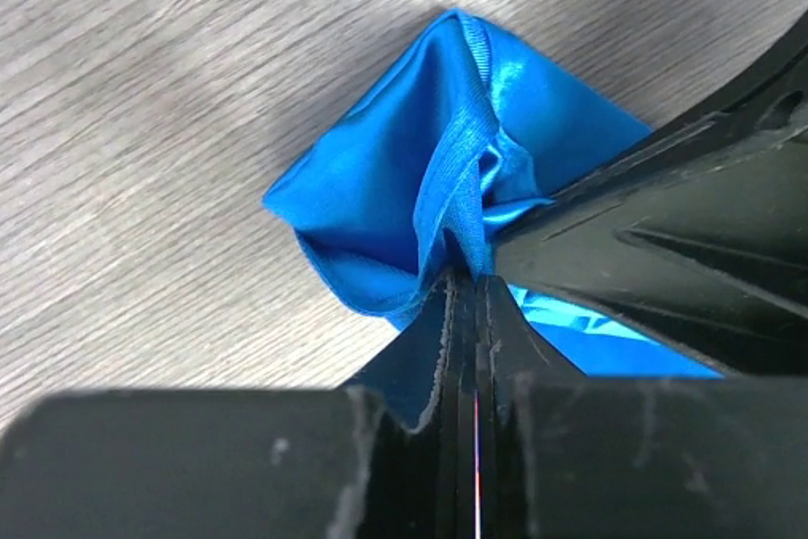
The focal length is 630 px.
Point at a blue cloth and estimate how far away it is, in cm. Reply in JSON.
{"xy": [473, 129], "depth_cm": 13.5}
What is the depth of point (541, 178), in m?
0.166
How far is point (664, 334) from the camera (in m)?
0.146
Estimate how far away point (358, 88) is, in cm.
15.7
